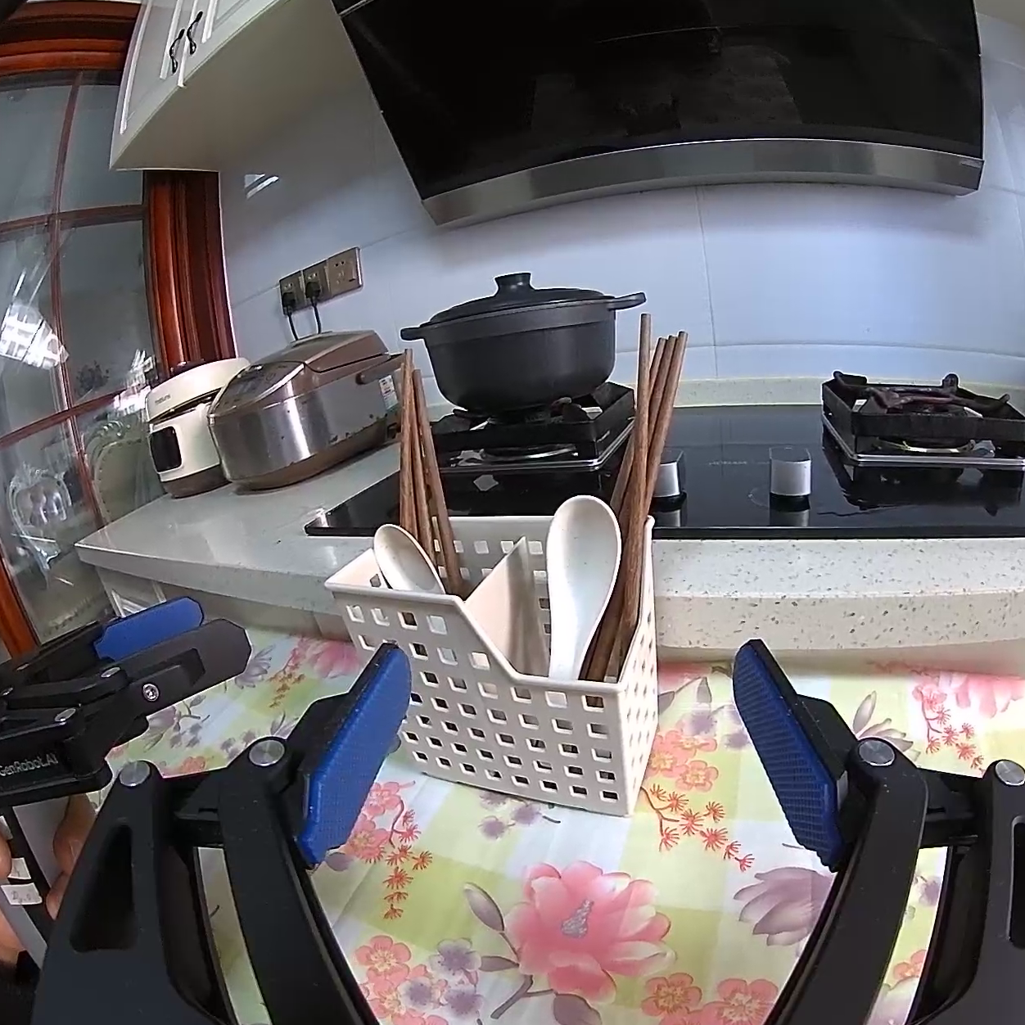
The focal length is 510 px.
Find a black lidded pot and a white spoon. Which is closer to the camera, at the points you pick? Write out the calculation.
Black lidded pot: pixel (525, 342), depth ≈ 48.6 cm
White spoon: pixel (580, 580), depth ≈ 23.9 cm
Compare the depths: 23.9 < 48.6
Closer to the camera: white spoon
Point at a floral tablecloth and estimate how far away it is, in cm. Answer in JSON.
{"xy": [611, 923], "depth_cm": 18.3}
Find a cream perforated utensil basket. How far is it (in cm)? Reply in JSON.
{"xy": [521, 719], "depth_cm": 22.7}
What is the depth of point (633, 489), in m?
0.244
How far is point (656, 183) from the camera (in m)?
0.643
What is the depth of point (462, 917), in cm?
19.1
